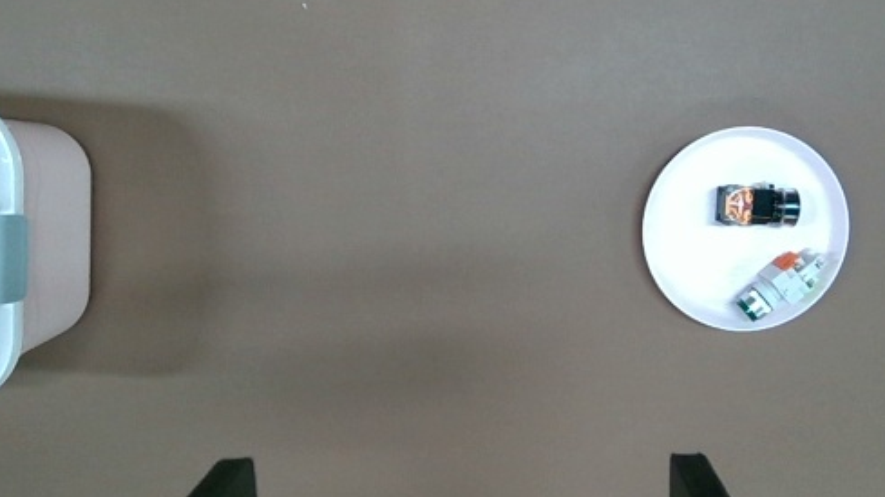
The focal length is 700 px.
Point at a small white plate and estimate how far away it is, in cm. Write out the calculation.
Location: (704, 261)
Endpoints: (643, 228), (847, 228)
Size in pixels = 847 - 643 = 204 px
Actual size: about 18.6 cm
Distance = focal length * actual size / size in pixels = 700 * 18.6 / 204 = 63.8 cm
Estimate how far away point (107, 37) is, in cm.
63.5
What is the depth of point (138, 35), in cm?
63.5
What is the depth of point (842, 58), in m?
0.630
